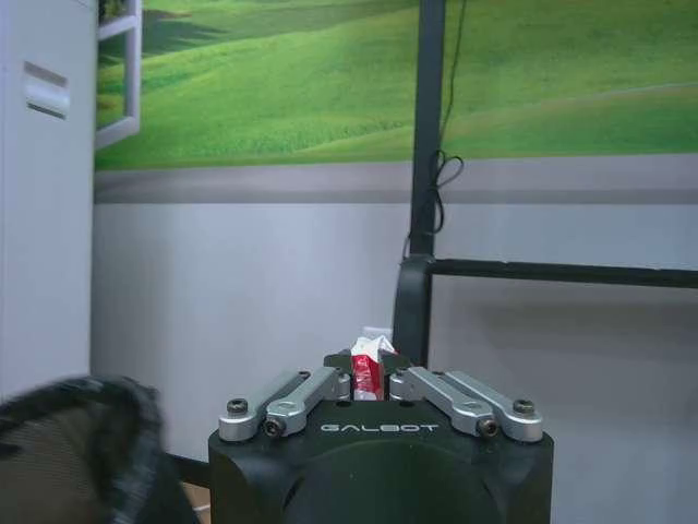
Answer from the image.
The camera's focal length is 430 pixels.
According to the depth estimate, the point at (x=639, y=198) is 28.7in from the camera.
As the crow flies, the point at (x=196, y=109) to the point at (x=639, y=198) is 36.9in.
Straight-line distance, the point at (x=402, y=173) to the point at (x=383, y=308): 10.9in.
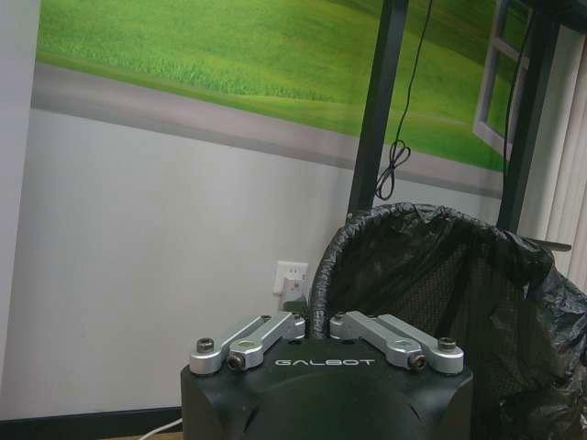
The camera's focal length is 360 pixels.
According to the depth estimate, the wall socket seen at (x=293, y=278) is 35.5in from the camera.
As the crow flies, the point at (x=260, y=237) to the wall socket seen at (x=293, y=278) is 5.1in.
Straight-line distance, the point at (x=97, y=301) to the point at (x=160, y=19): 23.6in.
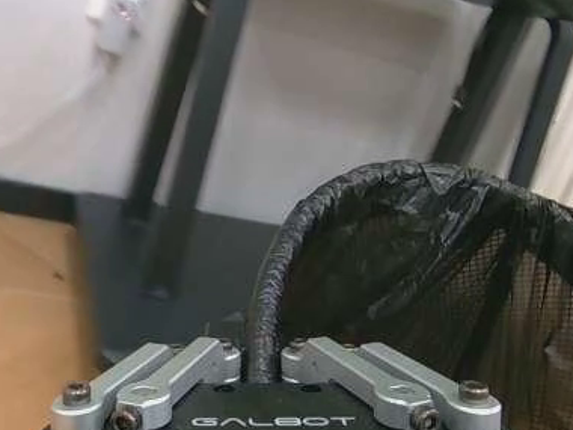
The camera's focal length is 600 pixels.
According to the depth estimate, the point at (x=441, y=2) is 42.2in from the camera.
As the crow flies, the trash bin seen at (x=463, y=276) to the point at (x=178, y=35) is 25.3in.
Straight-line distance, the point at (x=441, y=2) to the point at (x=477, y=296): 36.2in.
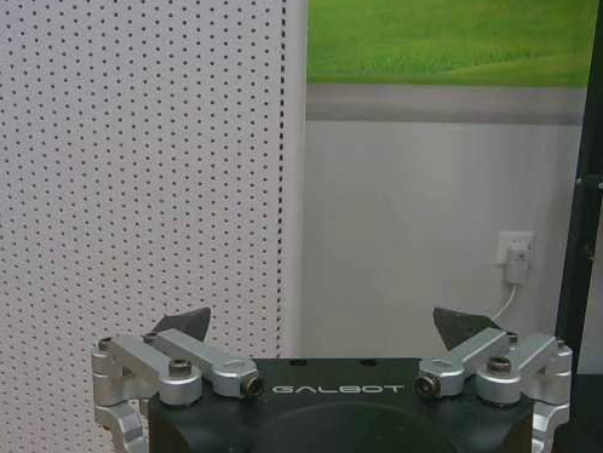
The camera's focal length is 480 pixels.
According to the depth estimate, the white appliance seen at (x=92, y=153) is 24.0in from the camera.
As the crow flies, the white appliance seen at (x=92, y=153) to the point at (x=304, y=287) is 27.5in.
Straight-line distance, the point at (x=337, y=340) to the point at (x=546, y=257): 21.9in.
